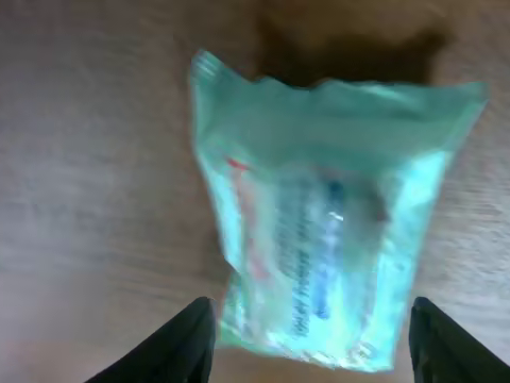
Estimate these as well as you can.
> How far into the scene is the packet at (x=325, y=234), counting from the camera in inches?
3.7 inches.
> Need the left-right offset of the packet at (x=325, y=234) wrt the fingertips. (Unit: inches)
Right 0.2 inches.
> Which way in the onboard image, up or down, gets the tool pointing at the packet at (x=325, y=234)?
Up.
